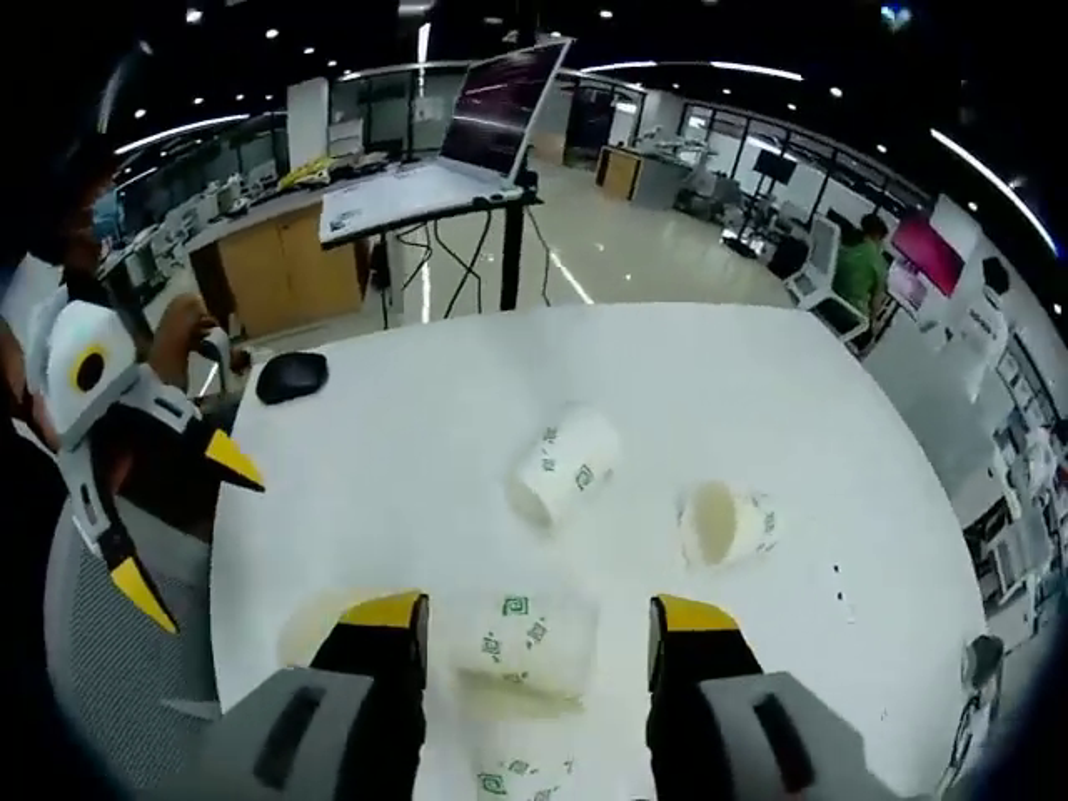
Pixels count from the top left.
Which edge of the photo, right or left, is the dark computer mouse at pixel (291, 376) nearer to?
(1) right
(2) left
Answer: (2) left
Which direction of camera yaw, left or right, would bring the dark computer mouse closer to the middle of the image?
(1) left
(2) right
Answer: (1) left
